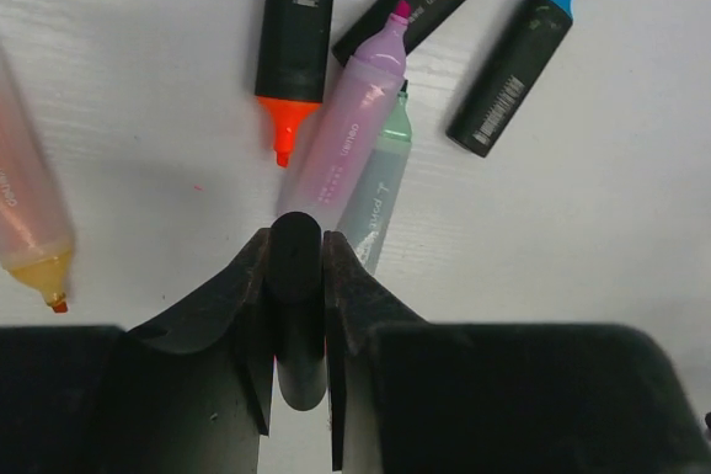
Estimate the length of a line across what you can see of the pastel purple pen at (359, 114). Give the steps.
Actual size ≈ 2.3 cm
Opposite edges: (329, 100), (382, 125)
Size in pixels = √((382 − 329)² + (125 − 100)²) = 59 px
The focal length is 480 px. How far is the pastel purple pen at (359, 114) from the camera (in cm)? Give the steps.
Depth = focal length × actual size / size in pixels = 480 × 2.3 / 59 = 18.7 cm
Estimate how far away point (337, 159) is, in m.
0.193
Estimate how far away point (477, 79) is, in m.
0.225
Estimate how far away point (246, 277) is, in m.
0.101
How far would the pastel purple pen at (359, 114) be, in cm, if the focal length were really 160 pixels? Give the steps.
Depth = focal length × actual size / size in pixels = 160 × 2.3 / 59 = 6.2 cm
